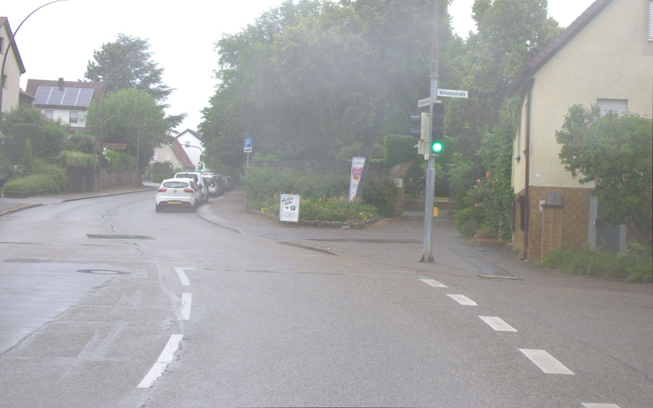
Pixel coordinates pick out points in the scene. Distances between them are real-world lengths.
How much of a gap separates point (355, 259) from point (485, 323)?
1122 centimetres

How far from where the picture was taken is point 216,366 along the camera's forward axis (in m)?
9.89

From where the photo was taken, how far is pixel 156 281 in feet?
57.3

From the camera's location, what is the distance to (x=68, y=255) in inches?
868

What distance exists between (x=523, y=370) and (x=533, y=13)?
50912mm

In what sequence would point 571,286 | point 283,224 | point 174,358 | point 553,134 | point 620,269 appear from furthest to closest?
point 283,224, point 553,134, point 620,269, point 571,286, point 174,358

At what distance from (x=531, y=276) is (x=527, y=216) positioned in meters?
9.08

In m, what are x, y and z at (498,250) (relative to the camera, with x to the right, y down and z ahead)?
(4.38, 1.27, 29.43)

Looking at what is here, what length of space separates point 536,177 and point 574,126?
12.8 ft

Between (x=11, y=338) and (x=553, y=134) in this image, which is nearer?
(x=11, y=338)

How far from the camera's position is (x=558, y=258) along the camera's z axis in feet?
82.1

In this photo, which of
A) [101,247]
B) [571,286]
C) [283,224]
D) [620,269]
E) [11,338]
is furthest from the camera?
[283,224]

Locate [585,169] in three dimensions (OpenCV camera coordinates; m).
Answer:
(5.94, -0.68, 26.52)

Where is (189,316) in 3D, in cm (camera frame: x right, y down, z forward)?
(-151, 129, 1305)

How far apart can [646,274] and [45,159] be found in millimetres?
59228

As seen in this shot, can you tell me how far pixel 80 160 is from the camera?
78.2m

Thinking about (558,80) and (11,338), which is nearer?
(11,338)

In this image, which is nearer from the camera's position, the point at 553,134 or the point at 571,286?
the point at 571,286

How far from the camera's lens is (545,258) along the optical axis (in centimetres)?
2650

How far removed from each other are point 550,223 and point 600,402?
1807cm

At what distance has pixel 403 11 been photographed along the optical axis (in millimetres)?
42356

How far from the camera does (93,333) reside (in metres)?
11.5

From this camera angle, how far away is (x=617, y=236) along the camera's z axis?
26.5 metres
